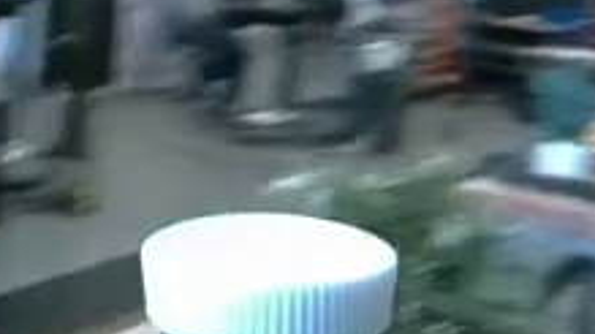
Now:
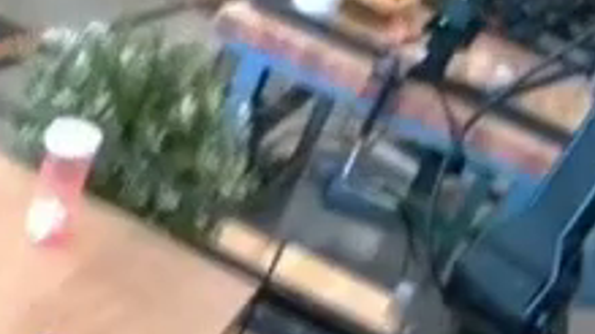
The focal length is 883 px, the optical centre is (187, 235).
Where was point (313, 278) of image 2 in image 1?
out of view
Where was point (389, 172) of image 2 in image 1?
out of view
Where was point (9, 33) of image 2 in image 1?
hidden
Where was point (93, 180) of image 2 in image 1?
hidden
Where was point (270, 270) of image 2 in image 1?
out of view
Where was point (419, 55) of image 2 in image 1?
out of view
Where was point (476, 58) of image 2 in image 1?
out of view
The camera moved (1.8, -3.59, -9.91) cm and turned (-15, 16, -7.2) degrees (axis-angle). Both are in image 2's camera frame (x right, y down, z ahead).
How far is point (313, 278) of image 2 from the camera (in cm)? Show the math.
Match in image 1: out of view, so can't triangulate
Estimated depth ≈ 84.0 cm
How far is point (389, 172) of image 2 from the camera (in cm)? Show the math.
Match in image 1: out of view, so can't triangulate
Estimated depth ≈ 282.9 cm
